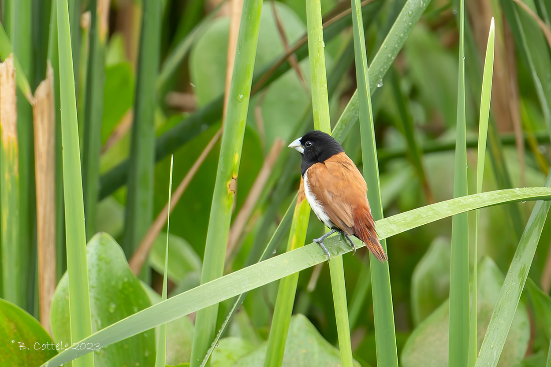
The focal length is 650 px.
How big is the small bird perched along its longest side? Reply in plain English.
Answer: 107 millimeters.
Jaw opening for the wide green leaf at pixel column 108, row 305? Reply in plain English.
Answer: Something like 79 millimeters.
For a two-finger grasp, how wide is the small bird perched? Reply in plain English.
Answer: Looks like 43 millimeters.
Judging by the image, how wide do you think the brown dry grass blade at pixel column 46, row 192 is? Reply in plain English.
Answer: Best guess: 15 millimeters.
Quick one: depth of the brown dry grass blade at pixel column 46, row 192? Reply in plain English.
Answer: Looks like 557 millimeters.
